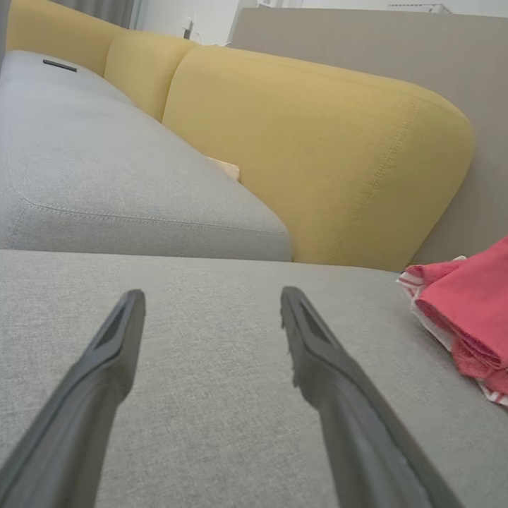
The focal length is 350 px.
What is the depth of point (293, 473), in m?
0.182
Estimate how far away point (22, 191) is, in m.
0.488
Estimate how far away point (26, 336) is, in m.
0.209
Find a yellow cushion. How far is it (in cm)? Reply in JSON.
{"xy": [346, 142], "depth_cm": 69.6}
